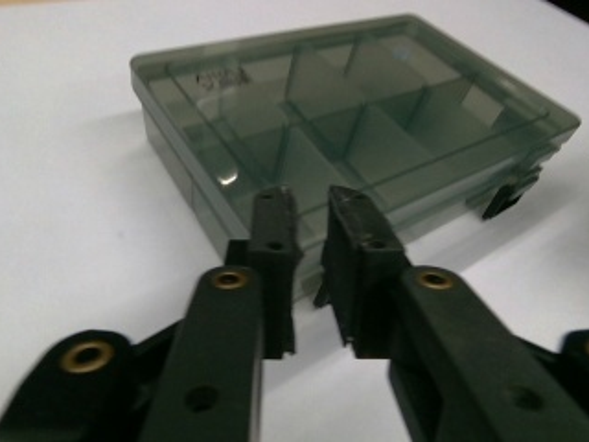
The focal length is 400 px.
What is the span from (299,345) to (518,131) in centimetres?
15.1

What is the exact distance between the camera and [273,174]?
204mm

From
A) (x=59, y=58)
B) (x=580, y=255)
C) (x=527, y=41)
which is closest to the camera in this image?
(x=580, y=255)

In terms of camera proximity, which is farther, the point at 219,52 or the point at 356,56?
the point at 356,56

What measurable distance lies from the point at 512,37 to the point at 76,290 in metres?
0.446

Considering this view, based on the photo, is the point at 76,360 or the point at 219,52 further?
the point at 219,52

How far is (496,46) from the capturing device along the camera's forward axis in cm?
38.3

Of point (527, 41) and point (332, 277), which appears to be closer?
point (332, 277)

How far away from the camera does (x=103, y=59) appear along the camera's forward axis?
0.259 m

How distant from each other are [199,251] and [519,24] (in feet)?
1.430

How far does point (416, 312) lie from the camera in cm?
6.9

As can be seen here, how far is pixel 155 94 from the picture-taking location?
7.10 inches

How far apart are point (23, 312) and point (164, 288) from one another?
5.3cm

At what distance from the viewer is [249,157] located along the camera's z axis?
18.3 cm

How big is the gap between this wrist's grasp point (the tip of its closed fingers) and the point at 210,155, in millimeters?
75

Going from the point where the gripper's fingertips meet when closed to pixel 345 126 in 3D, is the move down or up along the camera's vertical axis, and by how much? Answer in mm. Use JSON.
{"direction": "up", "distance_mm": 51}

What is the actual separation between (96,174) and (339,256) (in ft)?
0.513

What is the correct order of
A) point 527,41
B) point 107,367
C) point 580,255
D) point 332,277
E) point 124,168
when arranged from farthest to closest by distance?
point 527,41 > point 580,255 > point 124,168 > point 332,277 > point 107,367

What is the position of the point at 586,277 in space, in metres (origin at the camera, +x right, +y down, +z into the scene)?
(0.157, 0.030, 0.219)

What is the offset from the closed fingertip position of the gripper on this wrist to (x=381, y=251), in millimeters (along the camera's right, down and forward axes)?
(11, 4, -32)

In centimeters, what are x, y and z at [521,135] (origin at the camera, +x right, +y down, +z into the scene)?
(11.3, -4.3, 20.1)

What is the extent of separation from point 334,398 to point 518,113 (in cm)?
19.6

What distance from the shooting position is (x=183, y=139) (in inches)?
6.45

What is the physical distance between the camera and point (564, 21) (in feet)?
1.517

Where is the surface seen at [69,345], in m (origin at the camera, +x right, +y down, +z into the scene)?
(-0.035, 0.019, 0.060)

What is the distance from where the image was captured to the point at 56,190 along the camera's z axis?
0.188 m

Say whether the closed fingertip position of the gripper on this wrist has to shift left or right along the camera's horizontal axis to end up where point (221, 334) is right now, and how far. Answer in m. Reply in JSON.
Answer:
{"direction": "left", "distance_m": 0.017}
